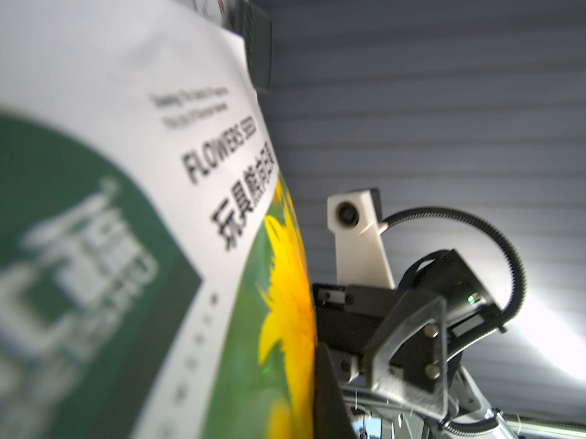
- How much distance separates the camera from the point at [431, 310] in mm? No need to be exact.
= 150
- From where this photo was taken, how far away is the point at [519, 198] in mm? No need to be exact.
= 461
- Depth of the point at [301, 114] from the viewer in mm? No need to be exact.
= 511
- what's the real distance the point at [519, 198] to the point at [431, 310]
Report lengths in mm. No need to be exact.
= 486
- Find the depth of the point at [579, 286]. Report lengths in mm. No need to be exact.
= 487
- What's the depth of the point at [316, 192] in this frame in mm? No need to be exact.
= 557
- What is the depth value of the point at [390, 112] in mm? No need to be exact.
= 469
